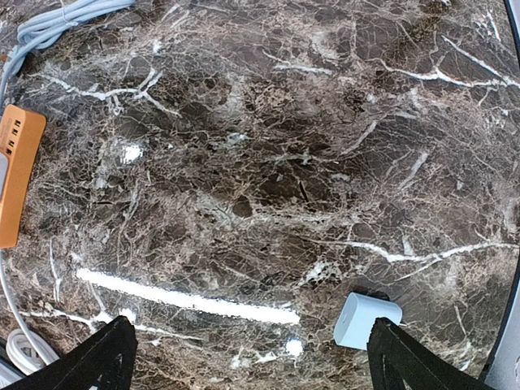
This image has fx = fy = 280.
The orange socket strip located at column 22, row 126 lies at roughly 8 inches from the camera.
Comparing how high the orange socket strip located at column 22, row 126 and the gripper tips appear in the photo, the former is higher.
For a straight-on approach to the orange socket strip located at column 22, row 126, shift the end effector 9 inches to the left and 2 inches up.
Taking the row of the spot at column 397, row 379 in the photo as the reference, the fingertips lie above it.
